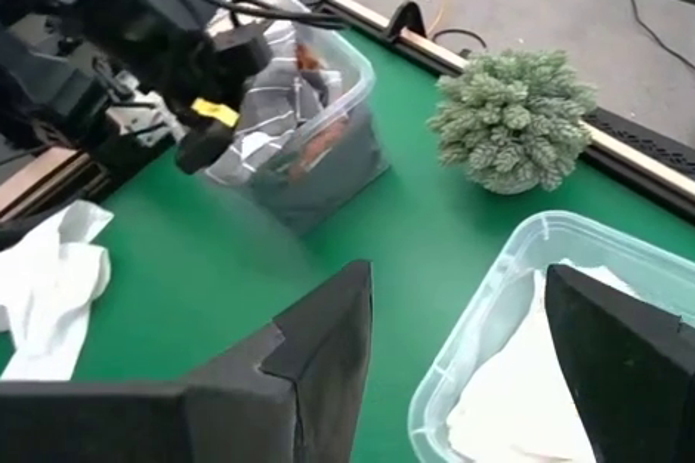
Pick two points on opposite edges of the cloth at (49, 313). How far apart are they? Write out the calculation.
Physical size ≈ 15.5 cm
Edge pixels: (14, 244), (76, 363)
Size in the image = √((76 - 14)² + (363 - 244)²) = 134 px
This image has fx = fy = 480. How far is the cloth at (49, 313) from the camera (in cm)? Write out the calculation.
Distance from the camera = focal length × physical size / size in the image = 480 × 15.5 / 134 = 55.5 cm
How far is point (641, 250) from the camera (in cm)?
31.1
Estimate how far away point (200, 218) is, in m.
0.603
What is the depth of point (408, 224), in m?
0.533
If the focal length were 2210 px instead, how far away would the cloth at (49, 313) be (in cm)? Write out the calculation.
Distance from the camera = focal length × physical size / size in the image = 2210 × 15.5 / 134 = 255.6 cm
